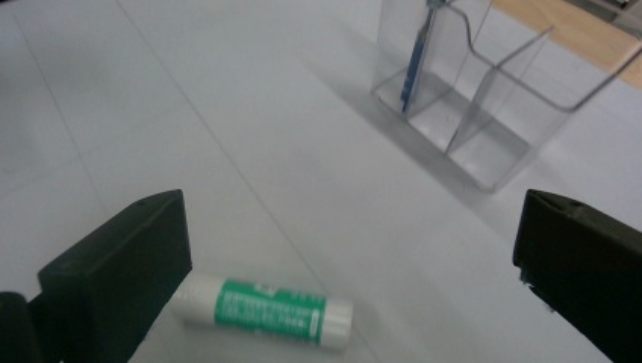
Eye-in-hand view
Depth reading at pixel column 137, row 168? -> The distance between the lens and pixel column 137, row 168 is 24.4 centimetres.
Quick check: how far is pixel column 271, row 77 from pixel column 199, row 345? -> The distance of pixel column 271, row 77 from pixel column 199, row 345 is about 21.1 centimetres.
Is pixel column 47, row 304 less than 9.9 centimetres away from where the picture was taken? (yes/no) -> yes
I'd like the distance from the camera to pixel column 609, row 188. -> The estimated depth of pixel column 609, row 188 from the camera is 22.5 centimetres.
